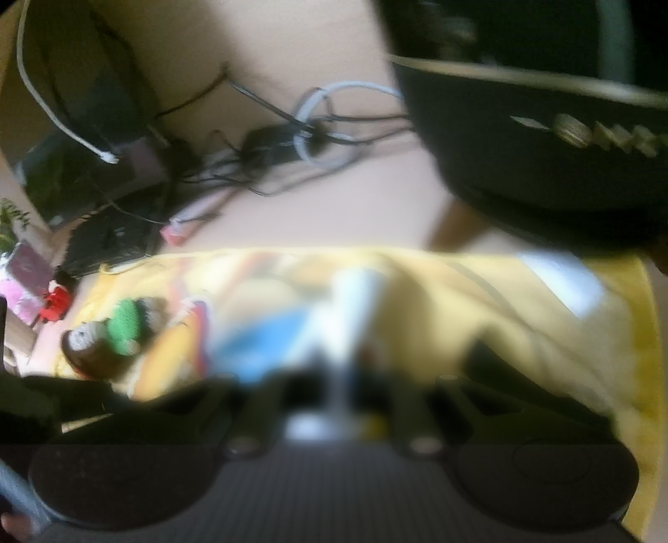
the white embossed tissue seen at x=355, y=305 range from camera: 0.149 meters.
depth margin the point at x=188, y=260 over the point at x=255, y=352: 0.116 meters.
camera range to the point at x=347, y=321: 0.142 meters.
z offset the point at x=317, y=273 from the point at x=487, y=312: 0.073 meters.
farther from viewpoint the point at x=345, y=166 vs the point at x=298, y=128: The point at x=345, y=166.
